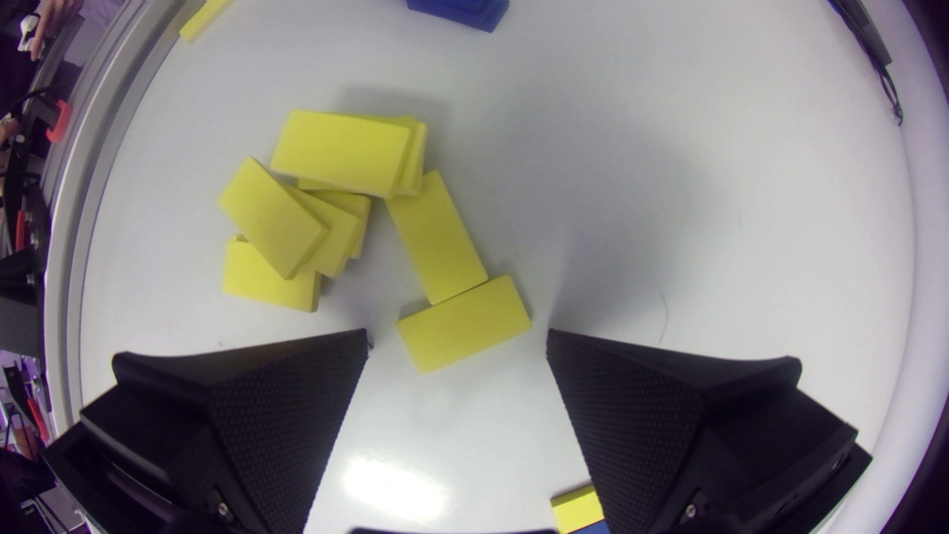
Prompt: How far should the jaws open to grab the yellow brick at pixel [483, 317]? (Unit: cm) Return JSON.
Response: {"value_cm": 2.0}

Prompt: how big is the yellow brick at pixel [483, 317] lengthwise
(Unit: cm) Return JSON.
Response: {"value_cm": 4.1}

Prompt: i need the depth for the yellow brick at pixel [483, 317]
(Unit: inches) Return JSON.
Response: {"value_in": 4.4}

